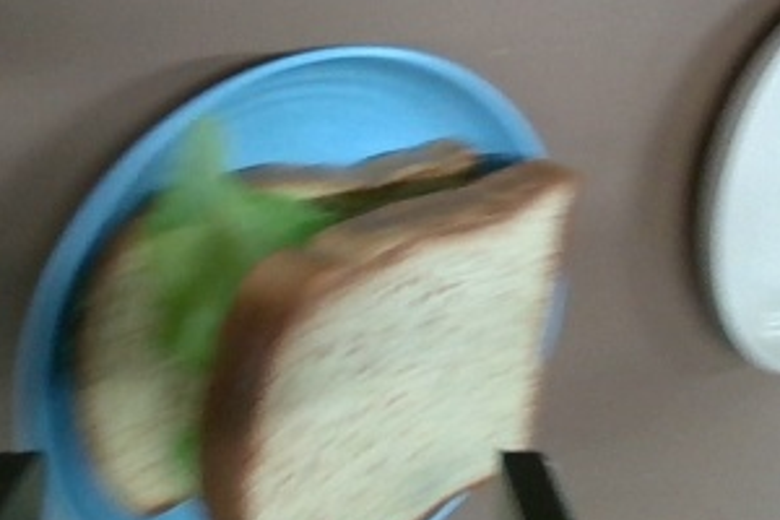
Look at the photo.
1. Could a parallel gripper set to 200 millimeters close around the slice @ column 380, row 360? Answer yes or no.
yes
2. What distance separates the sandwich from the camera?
263 millimeters
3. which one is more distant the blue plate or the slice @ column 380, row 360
the blue plate
